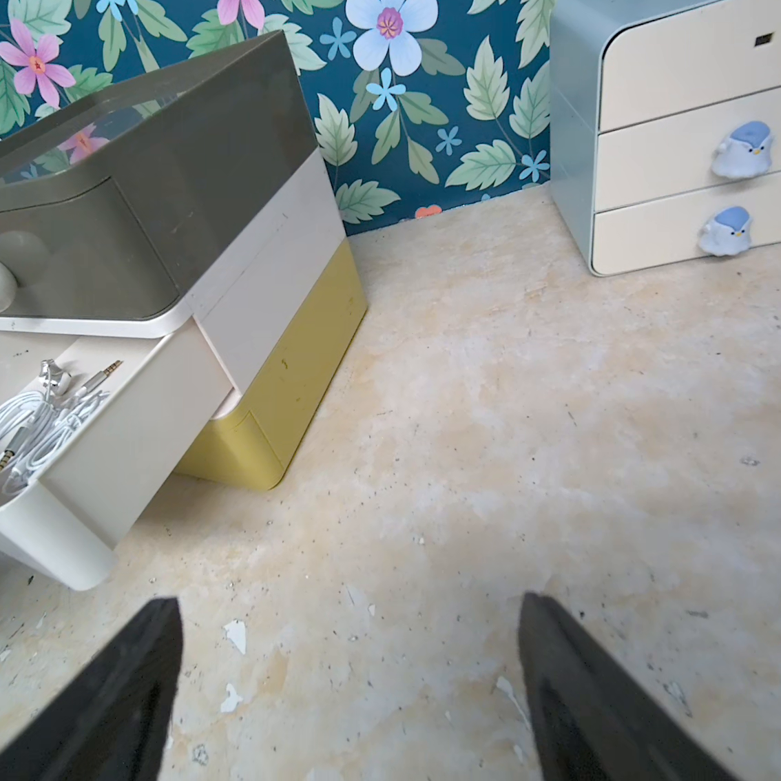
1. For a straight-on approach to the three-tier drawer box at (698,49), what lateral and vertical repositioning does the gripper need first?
right 211 mm / up 119 mm
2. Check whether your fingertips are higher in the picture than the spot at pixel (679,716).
yes
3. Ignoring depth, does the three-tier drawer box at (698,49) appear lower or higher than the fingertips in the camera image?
higher
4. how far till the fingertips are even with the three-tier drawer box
261 mm
